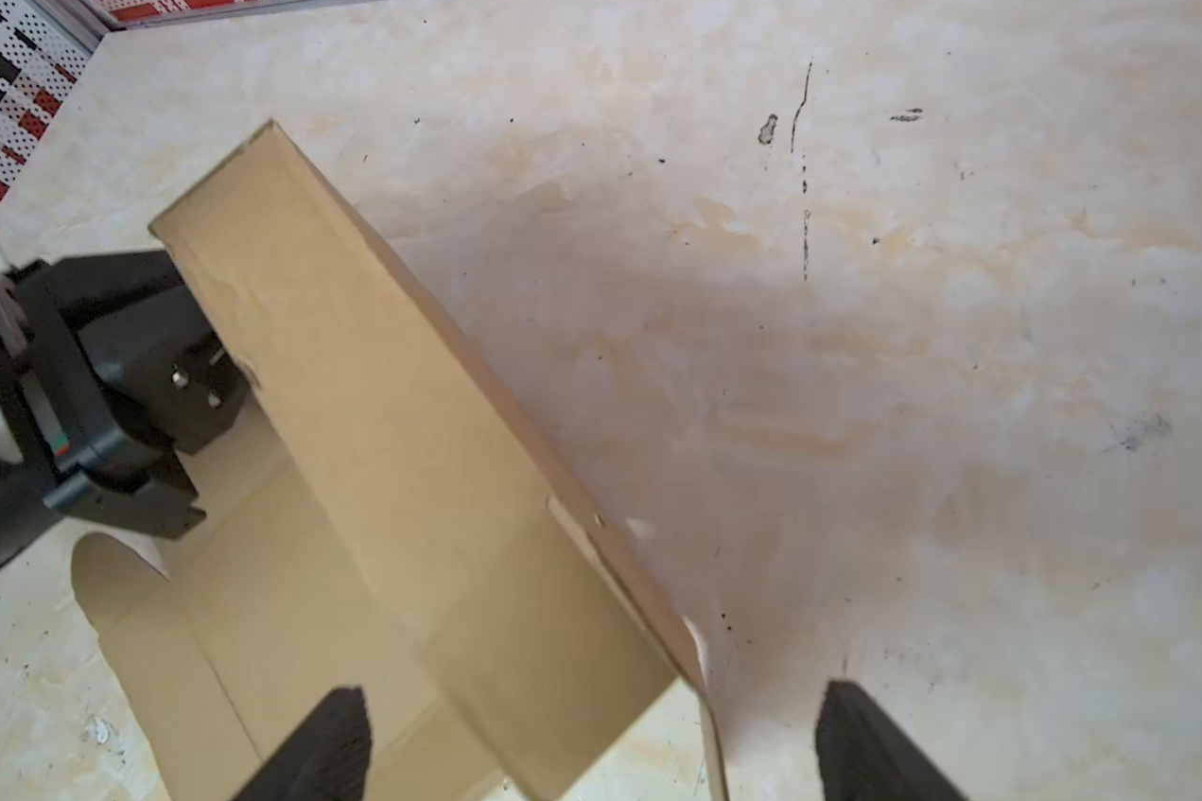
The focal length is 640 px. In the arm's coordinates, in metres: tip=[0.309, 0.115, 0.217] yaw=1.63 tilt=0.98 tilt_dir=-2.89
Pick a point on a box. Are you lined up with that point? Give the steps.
Box: at (405, 559)
Spot straight below the gripper: (718, 727)
Error right in the picture ≈ -0.058 m
Error up in the picture ≈ 0.036 m
Picture right, in the arm's axes = (cos(yaw), sin(yaw)) = (cos(1.63), sin(1.63)) = (-0.059, 0.998)
Picture up, in the arm's axes = (-sin(yaw), cos(yaw)) = (-0.998, -0.059)
Move = error right · picture right + error up · picture up = -0.058 · (-0.059, 0.998) + 0.036 · (-0.998, -0.059) = (-0.033, -0.060) m
Target = tip + move = (0.309, 0.115) + (-0.033, -0.060) = (0.276, 0.055) m
Length of the move = √((-0.033)² + (-0.060)²) = 0.068 m
Lined up (within 0.02 m)? 0.068 ≥ 0.02, so no
